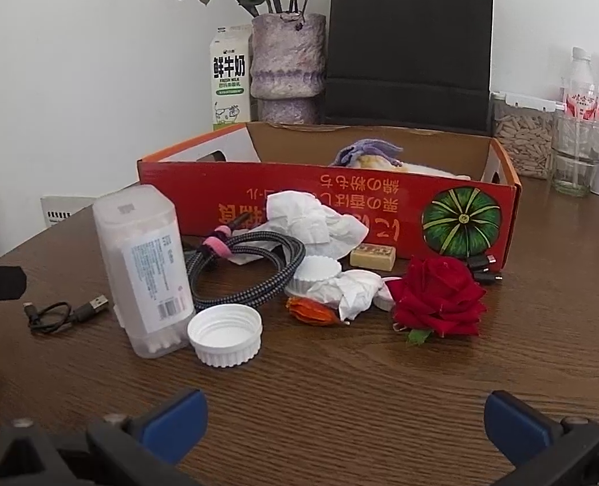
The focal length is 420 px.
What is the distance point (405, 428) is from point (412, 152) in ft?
1.30

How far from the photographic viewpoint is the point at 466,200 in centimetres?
28.8

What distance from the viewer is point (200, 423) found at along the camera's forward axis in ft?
0.38

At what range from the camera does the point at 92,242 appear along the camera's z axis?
396mm

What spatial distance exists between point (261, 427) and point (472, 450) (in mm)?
95

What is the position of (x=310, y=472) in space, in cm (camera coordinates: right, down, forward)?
(0.3, 9.2, 15.5)

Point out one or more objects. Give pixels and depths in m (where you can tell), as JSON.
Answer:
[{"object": "red cardboard box", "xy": [270, 176], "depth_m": 0.332}, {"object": "red rose", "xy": [438, 297], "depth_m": 0.227}, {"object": "glass", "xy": [573, 160]}, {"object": "braided cable", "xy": [255, 269]}, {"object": "translucent cotton-swab box", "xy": [144, 269], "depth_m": 0.207}, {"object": "short black USB cable", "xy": [66, 311]}]

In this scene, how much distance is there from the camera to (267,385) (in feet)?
0.67

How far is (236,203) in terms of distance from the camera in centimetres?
35.3

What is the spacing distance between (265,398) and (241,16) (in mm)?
791

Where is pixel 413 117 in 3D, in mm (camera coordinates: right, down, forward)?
(169, -196, 618)

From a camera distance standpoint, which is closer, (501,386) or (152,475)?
(152,475)

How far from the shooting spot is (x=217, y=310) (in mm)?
240

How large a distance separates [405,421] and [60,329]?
23.0 cm

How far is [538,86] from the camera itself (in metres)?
0.61

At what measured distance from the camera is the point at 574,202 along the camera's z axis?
18.95 inches

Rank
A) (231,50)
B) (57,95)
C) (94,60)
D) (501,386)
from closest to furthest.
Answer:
(501,386)
(231,50)
(94,60)
(57,95)

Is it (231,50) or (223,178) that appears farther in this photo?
(231,50)
